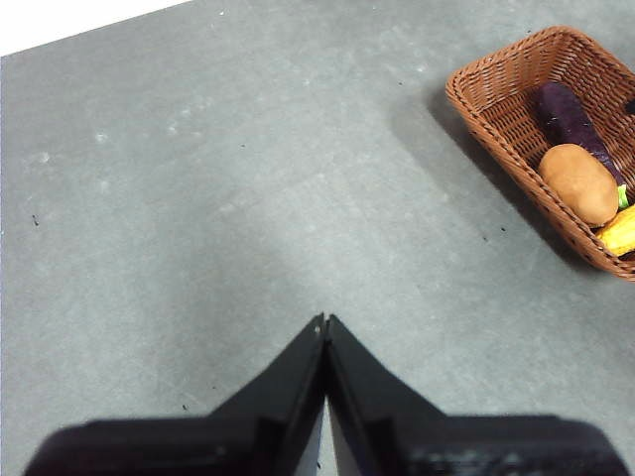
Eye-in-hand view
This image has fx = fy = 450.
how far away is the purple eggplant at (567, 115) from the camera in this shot Somewhere near 520 mm.
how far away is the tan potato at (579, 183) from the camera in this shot Somewhere near 450 mm.
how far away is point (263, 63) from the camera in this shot Somewhere near 612 mm.
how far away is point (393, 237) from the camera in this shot Somewhere near 481 mm.
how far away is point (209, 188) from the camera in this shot Somewhere near 508 mm.
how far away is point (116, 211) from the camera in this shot Somewhere near 490 mm.
